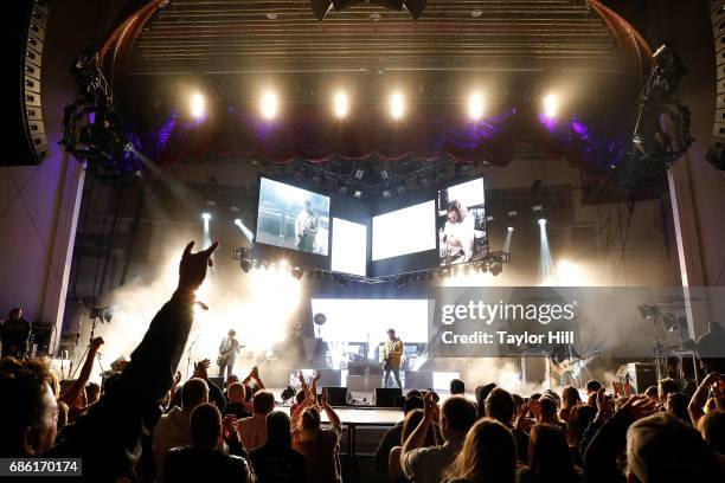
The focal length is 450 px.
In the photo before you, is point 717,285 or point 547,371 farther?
point 547,371

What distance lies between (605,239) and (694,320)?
594cm

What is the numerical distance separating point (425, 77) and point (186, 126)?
13.2ft

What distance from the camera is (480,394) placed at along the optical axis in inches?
165

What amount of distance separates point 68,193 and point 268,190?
478 centimetres

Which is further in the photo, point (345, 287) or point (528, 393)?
point (345, 287)

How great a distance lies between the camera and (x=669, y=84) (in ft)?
18.7

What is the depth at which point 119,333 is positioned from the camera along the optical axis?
12.2 m

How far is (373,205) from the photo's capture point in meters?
15.0

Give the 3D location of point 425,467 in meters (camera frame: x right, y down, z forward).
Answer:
(0.32, 1.13, 2.26)

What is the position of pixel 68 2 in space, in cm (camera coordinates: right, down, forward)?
(-473, -384, 724)

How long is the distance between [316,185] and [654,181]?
9.23 metres

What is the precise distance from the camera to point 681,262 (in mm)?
6945

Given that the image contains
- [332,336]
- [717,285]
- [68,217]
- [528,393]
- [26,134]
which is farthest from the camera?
[332,336]

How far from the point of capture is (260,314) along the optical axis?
1358cm

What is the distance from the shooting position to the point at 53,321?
7391 millimetres

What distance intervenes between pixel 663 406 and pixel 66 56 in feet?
30.8

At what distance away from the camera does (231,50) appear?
269 inches

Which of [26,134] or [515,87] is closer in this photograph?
[26,134]

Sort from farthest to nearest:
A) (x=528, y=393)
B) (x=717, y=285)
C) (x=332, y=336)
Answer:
1. (x=332, y=336)
2. (x=528, y=393)
3. (x=717, y=285)

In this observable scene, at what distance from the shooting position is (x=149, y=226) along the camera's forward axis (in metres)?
13.1

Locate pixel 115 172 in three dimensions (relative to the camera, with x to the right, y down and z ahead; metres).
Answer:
(-3.87, -1.08, 7.05)

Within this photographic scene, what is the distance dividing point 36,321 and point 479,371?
10.4m
